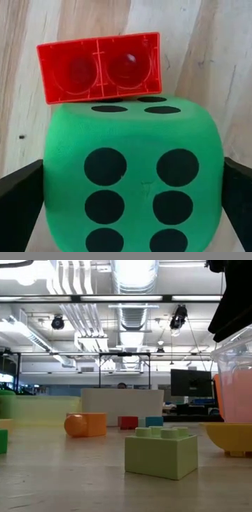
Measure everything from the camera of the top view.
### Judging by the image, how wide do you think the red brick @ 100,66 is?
Approx. 0.030 metres.

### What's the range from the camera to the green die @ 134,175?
Approx. 0.087 metres.

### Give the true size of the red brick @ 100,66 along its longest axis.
Approx. 0.060 metres.

